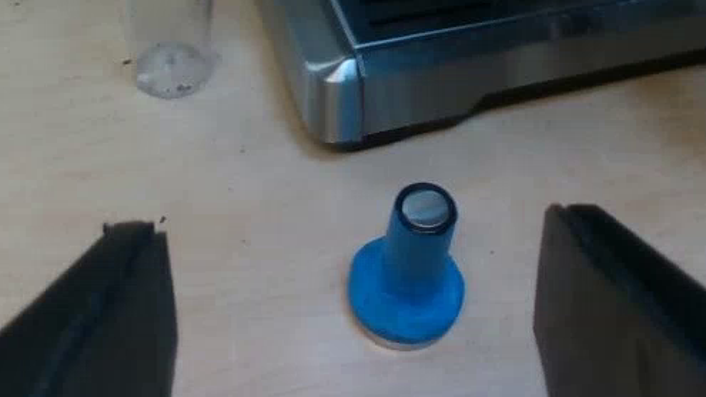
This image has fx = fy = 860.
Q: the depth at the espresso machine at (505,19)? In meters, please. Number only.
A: 0.427
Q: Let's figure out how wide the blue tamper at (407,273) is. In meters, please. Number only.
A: 0.046
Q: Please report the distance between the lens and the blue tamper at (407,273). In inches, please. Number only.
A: 13.6
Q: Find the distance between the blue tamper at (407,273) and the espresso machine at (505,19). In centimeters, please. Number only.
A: 14.7
